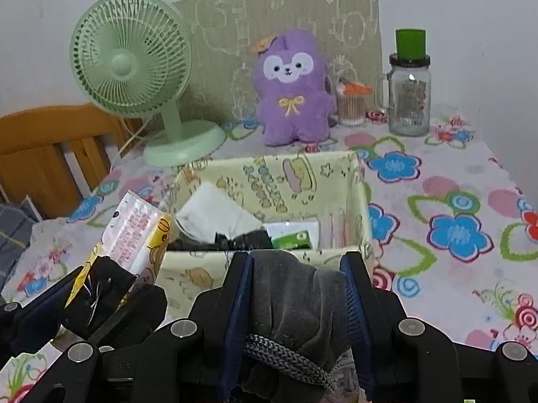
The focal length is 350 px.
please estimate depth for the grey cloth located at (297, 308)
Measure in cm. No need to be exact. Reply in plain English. The grey cloth located at (297, 308) sits about 10cm away.
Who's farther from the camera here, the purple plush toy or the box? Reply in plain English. The farther one is the purple plush toy.
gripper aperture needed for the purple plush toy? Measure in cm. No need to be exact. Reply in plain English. Best guess: 12cm.
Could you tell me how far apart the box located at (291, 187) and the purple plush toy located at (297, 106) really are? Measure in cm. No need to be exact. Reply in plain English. Looks like 24cm.
